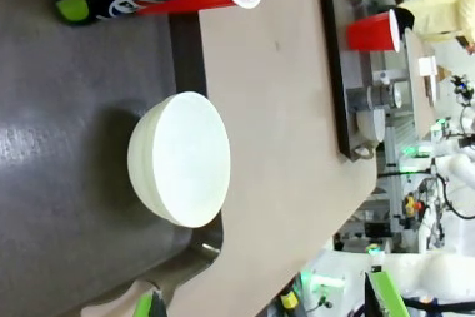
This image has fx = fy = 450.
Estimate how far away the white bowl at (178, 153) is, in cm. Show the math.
Real size ≈ 10.5 cm
Edge pixels: (178, 94), (178, 224)
Size in the image = 224 − 94 = 130 px
Distance from the camera = focal length × real size ÷ size in the image = 450 × 10.5 ÷ 130 = 36.3 cm
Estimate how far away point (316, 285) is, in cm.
107.6
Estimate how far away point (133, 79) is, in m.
0.410
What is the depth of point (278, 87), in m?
0.664
